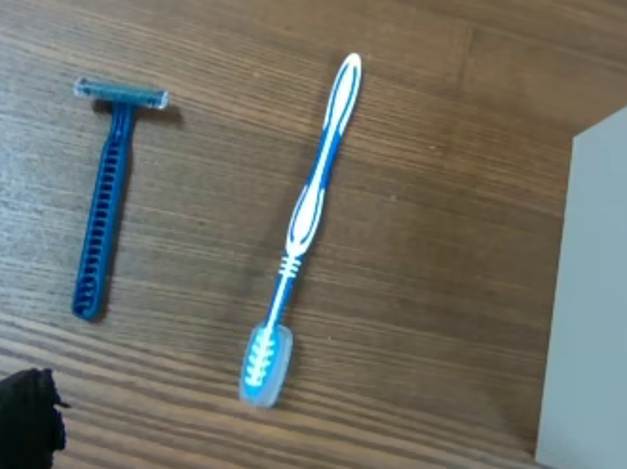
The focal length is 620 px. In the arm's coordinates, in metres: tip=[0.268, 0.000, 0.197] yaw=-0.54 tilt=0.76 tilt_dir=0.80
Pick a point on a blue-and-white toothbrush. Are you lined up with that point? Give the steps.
Blue-and-white toothbrush: at (268, 352)
Where the gripper would land if lowered vertically: (261, 375)
Offset right in the picture ≈ 0.002 m
Offset up in the picture ≈ 0.010 m
Picture right, in the arm's axes = (cos(yaw), sin(yaw)) = (cos(-0.54), sin(-0.54)) = (0.858, -0.514)
Picture up, in the arm's axes = (-sin(yaw), cos(yaw)) = (0.514, 0.858)
Move = offset right · picture right + offset up · picture up = 0.002 · (0.858, -0.514) + 0.010 · (0.514, 0.858) = (0.007, 0.008) m
Goal = tip + move = (0.268, 0.000) + (0.007, 0.008) = (0.275, 0.008) m
Length of the move = √(0.007² + 0.008²) = 0.011 m
Lined up (within 0.02 m)? 0.011 < 0.02, so yes
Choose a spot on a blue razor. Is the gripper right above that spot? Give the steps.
Blue razor: at (130, 97)
Where the gripper would land if lowered vertically: (261, 375)
Offset right in the picture ≈ -0.069 m
Offset up in the picture ≈ 0.127 m
Picture right, in the arm's axes = (cos(yaw), sin(yaw)) = (cos(-0.54), sin(-0.54)) = (0.858, -0.514)
Picture up, in the arm's axes = (-sin(yaw), cos(yaw)) = (0.514, 0.858)
Move = offset right · picture right + offset up · picture up = -0.069 · (0.858, -0.514) + 0.127 · (0.514, 0.858) = (0.006, 0.144) m
Goal = tip + move = (0.268, 0.000) + (0.006, 0.144) = (0.274, 0.144) m
Length of the move = √(0.006² + 0.144²) = 0.144 m
Lined up (within 0.02 m)? 0.144 ≥ 0.02, so no
